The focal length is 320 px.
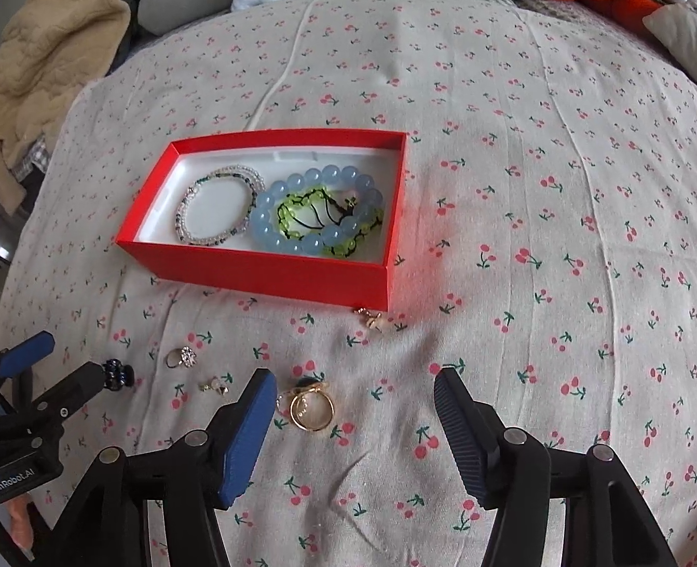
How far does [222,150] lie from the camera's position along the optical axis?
0.677 feet

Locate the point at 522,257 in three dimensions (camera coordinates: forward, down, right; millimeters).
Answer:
(181, -17, 110)

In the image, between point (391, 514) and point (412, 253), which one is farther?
point (412, 253)

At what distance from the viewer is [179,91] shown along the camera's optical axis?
0.337m

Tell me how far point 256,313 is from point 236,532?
13.5 cm

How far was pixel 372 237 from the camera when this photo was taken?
0.528ft

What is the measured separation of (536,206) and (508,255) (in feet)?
0.170

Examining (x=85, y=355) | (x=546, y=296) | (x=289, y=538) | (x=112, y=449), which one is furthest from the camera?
(x=85, y=355)

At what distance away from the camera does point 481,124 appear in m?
0.224

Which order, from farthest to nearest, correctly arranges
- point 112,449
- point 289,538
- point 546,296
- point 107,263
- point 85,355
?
point 107,263 → point 85,355 → point 546,296 → point 289,538 → point 112,449

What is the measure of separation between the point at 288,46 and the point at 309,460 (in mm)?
425

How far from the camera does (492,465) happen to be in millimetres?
65

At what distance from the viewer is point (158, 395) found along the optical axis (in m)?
0.179

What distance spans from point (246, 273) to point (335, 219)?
57mm

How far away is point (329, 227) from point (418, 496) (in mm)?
147

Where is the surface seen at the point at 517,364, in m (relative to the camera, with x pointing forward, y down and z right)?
(0.154, 0.044, 0.093)

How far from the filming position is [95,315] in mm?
213

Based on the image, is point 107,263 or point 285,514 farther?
point 107,263

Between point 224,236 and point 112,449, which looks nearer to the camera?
point 112,449

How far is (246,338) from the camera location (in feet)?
0.619

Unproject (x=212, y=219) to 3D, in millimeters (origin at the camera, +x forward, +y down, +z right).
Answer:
(191, -41, -88)

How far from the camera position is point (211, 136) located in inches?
7.78

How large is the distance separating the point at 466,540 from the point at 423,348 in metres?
0.109
